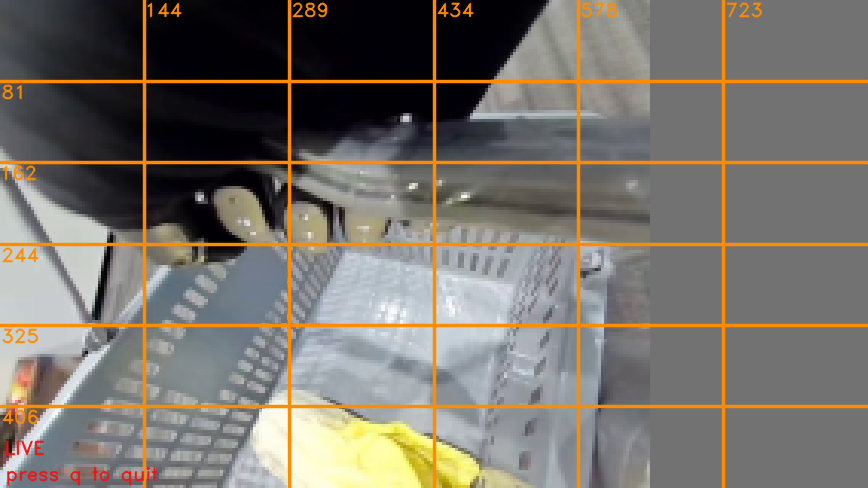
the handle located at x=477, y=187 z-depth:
4.7 cm
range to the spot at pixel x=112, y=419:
20.0 cm
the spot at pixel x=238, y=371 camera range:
29.4 cm
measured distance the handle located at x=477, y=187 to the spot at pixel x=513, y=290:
32.6 cm
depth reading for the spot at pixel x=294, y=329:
36.3 cm
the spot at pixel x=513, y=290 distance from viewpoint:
31.6 cm
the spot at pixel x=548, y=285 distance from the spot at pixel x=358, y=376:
20.9 cm
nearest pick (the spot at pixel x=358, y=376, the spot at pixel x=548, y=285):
the spot at pixel x=548, y=285
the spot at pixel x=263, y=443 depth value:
30.3 cm
